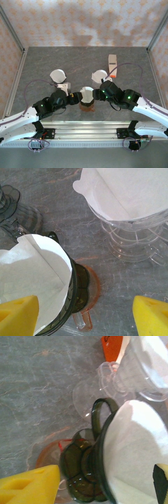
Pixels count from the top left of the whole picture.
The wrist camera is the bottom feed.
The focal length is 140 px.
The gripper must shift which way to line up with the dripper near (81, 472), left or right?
From the hand's current position, the dripper near (81, 472) is to the left.
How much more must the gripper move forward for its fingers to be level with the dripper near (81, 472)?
Depth-wise, along the approach, the dripper near (81, 472) lies in front of the fingers by 0.053 m.
